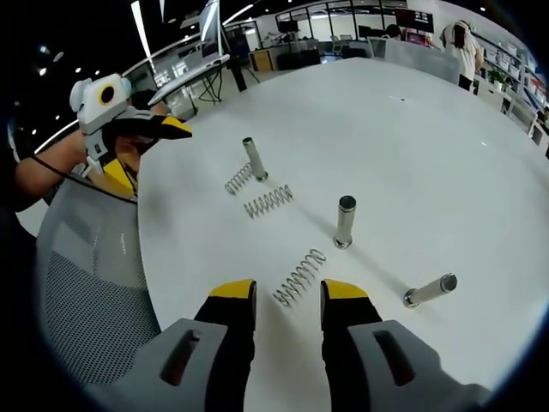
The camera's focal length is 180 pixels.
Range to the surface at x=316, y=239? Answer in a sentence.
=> Along the camera's viewing axis, the surface at x=316, y=239 is 16.1 cm out.
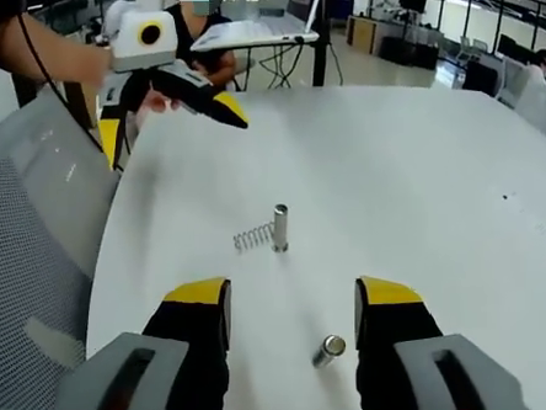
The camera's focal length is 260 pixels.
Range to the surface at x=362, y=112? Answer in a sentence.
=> Along the camera's viewing axis, the surface at x=362, y=112 is 51.2 cm out.
